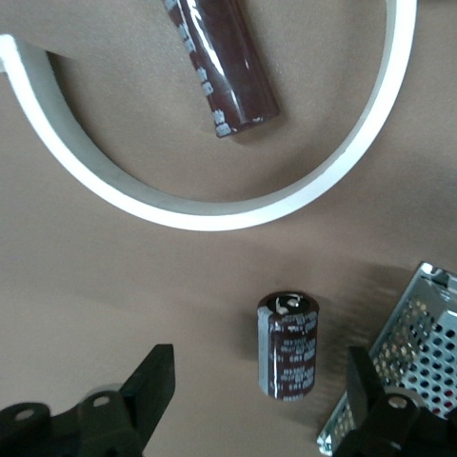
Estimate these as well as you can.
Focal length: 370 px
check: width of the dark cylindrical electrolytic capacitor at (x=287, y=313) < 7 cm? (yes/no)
Yes
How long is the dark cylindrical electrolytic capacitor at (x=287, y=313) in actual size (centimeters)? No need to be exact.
5
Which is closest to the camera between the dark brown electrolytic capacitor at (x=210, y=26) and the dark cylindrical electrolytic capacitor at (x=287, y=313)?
dark brown electrolytic capacitor
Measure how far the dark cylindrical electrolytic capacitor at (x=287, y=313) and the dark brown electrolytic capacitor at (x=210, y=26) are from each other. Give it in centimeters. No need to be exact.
12
